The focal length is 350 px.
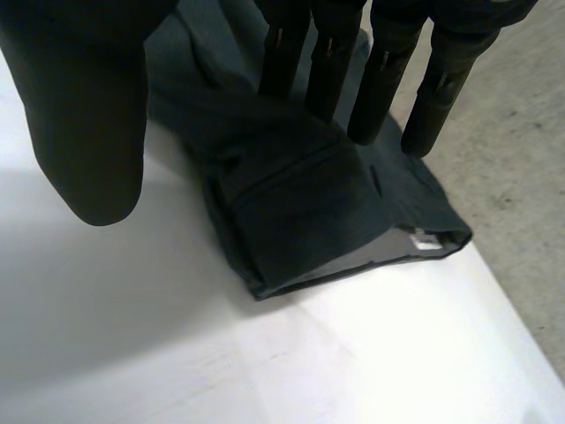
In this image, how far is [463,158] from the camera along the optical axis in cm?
58.4

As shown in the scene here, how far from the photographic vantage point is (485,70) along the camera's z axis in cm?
56.2

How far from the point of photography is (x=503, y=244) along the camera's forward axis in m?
0.548

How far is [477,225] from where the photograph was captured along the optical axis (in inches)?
22.50

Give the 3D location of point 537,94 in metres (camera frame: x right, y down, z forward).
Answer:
(0.389, -0.173, 0.519)

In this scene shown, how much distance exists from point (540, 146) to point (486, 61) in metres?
0.162

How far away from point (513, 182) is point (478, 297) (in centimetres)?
22.4

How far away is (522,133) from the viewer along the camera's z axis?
0.531 m

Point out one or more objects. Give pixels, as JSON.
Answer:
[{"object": "garment", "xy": [291, 199]}]

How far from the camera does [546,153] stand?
1.683 feet

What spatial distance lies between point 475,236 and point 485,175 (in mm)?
101

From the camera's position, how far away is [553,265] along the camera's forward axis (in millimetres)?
508

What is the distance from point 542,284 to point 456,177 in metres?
0.206

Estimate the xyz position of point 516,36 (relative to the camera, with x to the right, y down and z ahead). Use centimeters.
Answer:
(36.8, -26.8, 53.6)

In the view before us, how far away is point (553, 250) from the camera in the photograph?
0.508m
